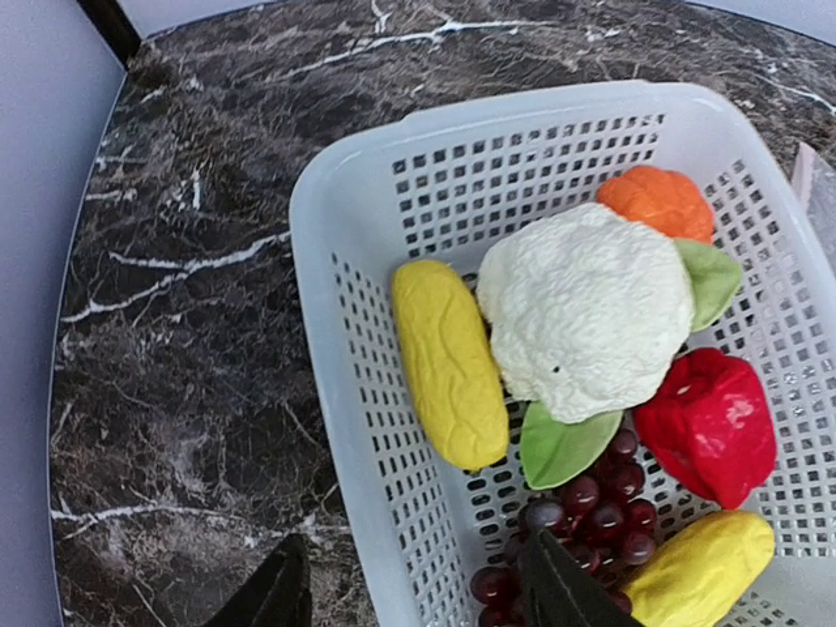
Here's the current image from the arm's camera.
Q: how far are the fingertips from the red pepper, in centimetres? Reply in plain English.

17.3 cm from the fingertips.

Say how far the tool tip is from the cauliflower. [centimetres] Reply in plain English.

The fingertips are 13.1 cm from the cauliflower.

